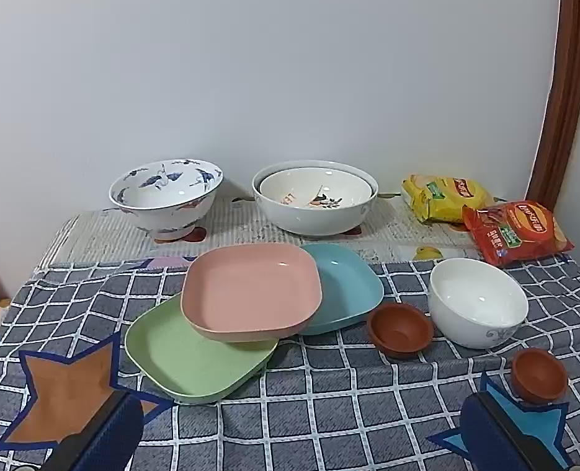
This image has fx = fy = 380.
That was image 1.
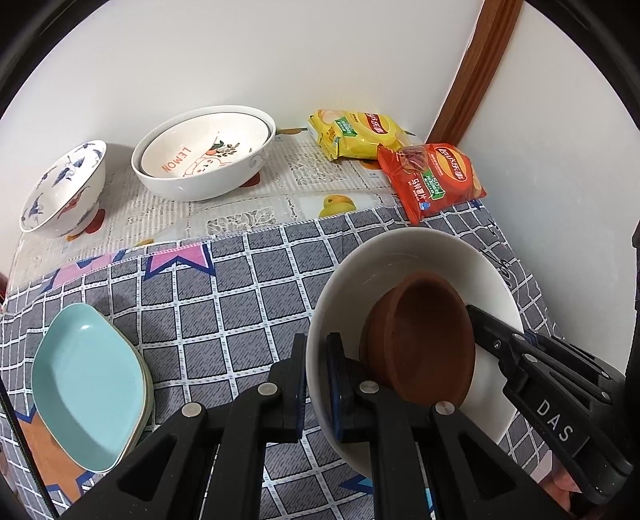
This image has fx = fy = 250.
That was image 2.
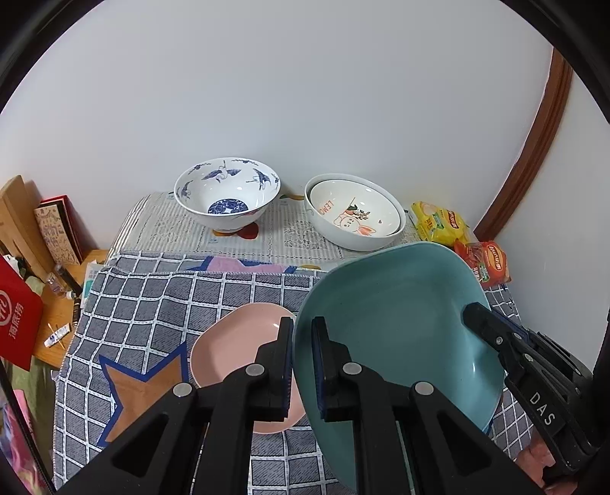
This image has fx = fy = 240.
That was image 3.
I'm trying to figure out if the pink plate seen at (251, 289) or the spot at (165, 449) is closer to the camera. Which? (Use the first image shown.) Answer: The spot at (165, 449).
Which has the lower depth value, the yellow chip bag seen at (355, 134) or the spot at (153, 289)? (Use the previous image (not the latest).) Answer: The spot at (153, 289).
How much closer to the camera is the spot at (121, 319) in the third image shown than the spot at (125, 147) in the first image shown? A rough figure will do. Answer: 38 cm.
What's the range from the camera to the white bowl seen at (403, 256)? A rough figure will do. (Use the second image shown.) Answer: Around 13 cm.
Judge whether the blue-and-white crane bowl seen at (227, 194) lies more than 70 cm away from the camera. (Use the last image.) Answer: Nope.
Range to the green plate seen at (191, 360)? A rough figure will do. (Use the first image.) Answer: Around 37 cm.
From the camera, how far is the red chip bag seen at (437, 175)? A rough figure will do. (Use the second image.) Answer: Around 30 cm.
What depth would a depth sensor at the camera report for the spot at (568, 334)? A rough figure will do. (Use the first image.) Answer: Around 38 cm.
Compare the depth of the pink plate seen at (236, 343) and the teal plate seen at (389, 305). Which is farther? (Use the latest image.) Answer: The pink plate.
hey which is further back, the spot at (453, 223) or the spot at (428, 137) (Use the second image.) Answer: The spot at (428, 137).
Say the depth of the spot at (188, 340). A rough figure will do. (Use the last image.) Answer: Around 26 cm.
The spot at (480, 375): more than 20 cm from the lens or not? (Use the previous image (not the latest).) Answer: Nope.
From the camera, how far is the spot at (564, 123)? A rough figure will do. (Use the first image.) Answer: Around 64 cm.
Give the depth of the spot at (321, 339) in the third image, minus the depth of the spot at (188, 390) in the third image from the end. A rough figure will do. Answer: -24 cm.
